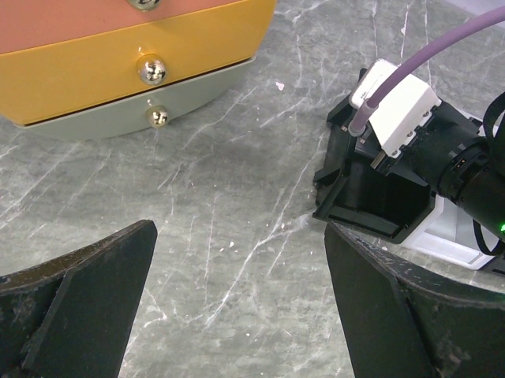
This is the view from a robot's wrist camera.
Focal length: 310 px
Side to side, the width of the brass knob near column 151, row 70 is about 1.9cm.
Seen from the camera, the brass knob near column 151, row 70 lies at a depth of 22.9cm.
